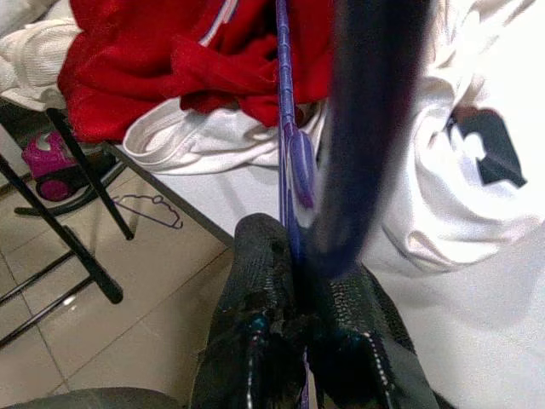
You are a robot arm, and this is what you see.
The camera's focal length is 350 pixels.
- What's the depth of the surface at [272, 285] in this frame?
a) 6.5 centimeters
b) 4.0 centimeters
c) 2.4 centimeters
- a) 6.5 centimeters
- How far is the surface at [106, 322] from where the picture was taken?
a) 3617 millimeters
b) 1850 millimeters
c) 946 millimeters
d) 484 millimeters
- c) 946 millimeters
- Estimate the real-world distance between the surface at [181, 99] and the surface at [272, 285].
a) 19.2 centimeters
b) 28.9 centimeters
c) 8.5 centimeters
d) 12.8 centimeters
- a) 19.2 centimeters
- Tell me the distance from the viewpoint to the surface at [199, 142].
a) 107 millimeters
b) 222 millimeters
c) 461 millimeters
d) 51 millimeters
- b) 222 millimeters
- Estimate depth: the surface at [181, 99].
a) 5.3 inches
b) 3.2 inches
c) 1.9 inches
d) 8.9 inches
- d) 8.9 inches
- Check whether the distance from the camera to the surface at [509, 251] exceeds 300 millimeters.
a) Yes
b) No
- b) No
